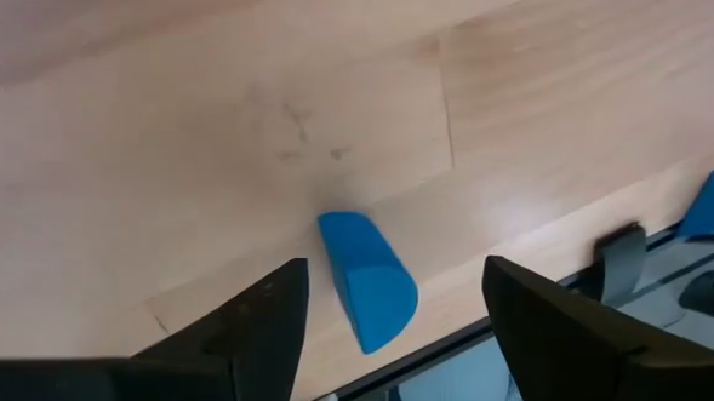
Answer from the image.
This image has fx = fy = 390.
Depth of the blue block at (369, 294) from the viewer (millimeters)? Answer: Around 118 millimeters
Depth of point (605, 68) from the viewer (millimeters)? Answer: Around 139 millimeters
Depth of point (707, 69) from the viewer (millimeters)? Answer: Around 157 millimeters
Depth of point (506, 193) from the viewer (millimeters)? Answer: Around 154 millimeters
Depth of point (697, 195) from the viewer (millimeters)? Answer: Around 201 millimeters
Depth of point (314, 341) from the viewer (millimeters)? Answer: Around 161 millimeters
